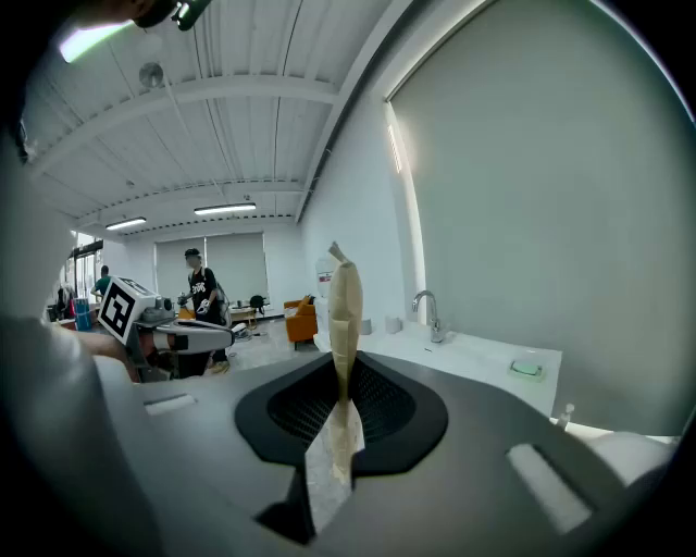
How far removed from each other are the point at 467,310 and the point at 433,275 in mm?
286

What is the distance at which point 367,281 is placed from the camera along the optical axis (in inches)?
53.89

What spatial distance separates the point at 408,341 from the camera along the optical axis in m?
0.785

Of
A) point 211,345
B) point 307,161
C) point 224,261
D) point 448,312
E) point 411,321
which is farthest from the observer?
point 224,261

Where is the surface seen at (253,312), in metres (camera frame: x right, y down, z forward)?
(-2.496, 1.066, 3.880)

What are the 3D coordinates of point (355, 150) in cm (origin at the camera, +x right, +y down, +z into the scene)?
(5.3, -114.2, 134.0)

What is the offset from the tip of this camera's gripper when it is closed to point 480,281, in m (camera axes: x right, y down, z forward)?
(0.635, -0.009, 0.561)

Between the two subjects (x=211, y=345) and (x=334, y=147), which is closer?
(x=211, y=345)

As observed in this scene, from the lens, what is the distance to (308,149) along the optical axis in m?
1.990

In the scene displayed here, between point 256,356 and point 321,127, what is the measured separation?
3288 millimetres

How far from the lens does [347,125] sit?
1.422 m

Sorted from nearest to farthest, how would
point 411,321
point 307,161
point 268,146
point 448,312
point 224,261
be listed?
point 448,312
point 411,321
point 268,146
point 307,161
point 224,261

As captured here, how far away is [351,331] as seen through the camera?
3.50 inches

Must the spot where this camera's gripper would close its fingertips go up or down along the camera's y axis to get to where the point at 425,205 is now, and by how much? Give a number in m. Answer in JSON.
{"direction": "up", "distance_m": 0.473}

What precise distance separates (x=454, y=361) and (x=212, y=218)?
5.356m

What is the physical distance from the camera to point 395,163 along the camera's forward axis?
982 millimetres

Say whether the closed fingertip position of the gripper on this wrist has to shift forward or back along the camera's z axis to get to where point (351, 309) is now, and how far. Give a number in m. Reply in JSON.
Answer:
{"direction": "back", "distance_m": 0.019}

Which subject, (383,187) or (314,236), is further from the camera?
(314,236)

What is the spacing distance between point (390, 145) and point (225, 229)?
4.683 m

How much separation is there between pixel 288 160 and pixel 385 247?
7.276ft

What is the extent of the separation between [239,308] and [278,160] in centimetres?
378.4

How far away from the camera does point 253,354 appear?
2.216 meters

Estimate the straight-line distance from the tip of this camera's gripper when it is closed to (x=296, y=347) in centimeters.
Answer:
268.5

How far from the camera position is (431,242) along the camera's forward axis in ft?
3.058

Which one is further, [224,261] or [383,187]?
[224,261]

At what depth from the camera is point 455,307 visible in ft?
2.629

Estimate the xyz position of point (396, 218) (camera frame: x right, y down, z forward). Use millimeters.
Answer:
(289, -332, 963)
